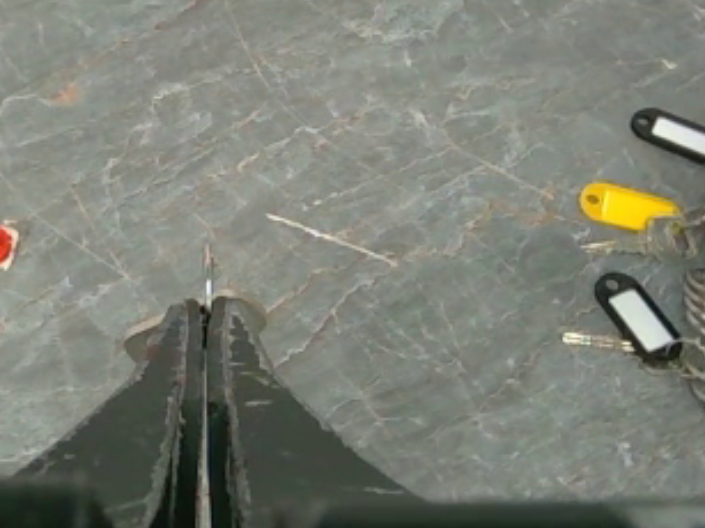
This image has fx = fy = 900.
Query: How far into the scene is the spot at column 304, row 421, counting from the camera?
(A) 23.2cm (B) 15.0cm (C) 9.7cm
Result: C
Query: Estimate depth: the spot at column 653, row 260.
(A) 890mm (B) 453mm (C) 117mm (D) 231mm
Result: B
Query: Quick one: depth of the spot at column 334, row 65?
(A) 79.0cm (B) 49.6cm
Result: B
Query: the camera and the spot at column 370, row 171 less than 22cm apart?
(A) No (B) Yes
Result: A
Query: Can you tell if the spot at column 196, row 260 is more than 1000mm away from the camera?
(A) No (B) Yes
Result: A
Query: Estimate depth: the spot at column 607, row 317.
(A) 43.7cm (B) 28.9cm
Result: A
